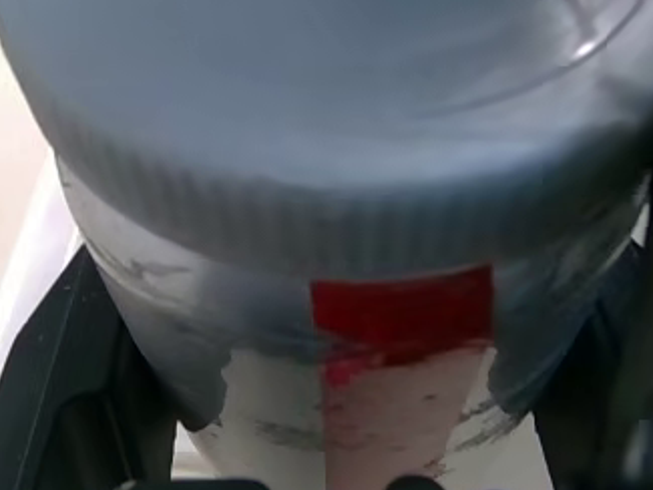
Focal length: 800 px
pixel x=573, y=384 range from camera (inches) = 3.6
lens-to-pixel x=354, y=434 distance (inches) = 3.2
camera-nearest of pixel x=131, y=394 and pixel x=207, y=320 = pixel x=207, y=320
camera range to pixel x=85, y=440 (inches) = 3.3
